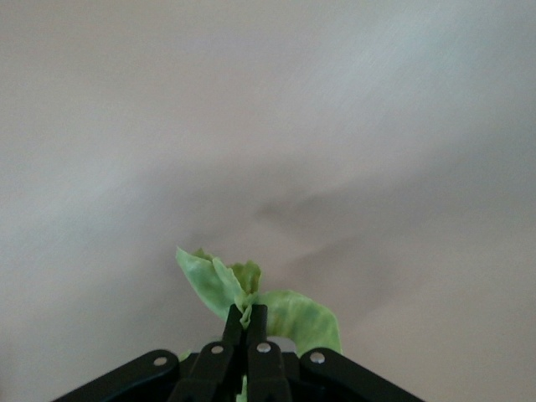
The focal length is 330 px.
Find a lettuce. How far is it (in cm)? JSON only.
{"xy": [296, 317], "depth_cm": 15.0}
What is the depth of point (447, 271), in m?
0.22
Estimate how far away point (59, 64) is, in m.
0.21
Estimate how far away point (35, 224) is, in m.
0.24
